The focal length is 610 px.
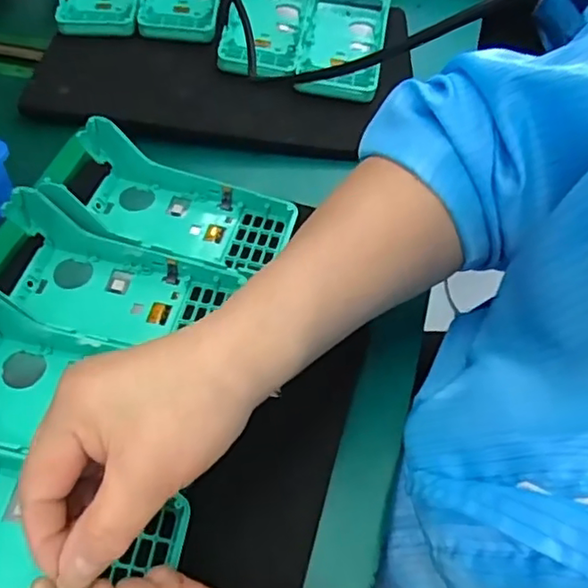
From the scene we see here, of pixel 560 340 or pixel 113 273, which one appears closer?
pixel 560 340

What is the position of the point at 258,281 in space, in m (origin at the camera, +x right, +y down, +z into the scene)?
(-0.017, -0.006, 0.280)

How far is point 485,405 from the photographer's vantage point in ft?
0.868

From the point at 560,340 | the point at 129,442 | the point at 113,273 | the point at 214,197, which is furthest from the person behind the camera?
the point at 214,197

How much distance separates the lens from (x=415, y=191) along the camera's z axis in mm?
307

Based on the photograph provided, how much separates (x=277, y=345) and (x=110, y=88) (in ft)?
1.173

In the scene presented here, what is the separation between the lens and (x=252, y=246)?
1.445 ft

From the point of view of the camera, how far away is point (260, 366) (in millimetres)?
250

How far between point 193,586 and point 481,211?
22.7 centimetres

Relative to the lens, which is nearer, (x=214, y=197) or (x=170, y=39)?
(x=214, y=197)

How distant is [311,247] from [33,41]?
0.711 meters

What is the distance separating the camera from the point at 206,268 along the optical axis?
408mm

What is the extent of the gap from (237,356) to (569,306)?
0.150 m

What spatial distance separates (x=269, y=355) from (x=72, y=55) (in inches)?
16.91

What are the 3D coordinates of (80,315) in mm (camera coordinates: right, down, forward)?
(-139, 14, 387)

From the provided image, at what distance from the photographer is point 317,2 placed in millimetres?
616

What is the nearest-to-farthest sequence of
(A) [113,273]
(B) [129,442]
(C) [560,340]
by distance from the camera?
(B) [129,442], (C) [560,340], (A) [113,273]

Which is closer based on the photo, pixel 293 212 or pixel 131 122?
pixel 293 212

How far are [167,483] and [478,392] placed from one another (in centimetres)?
13.8

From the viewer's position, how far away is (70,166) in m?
0.466

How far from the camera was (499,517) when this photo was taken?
0.669ft

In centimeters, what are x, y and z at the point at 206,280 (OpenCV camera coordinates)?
(-6.1, -0.9, 41.6)

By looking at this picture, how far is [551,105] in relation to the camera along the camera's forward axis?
0.292 m
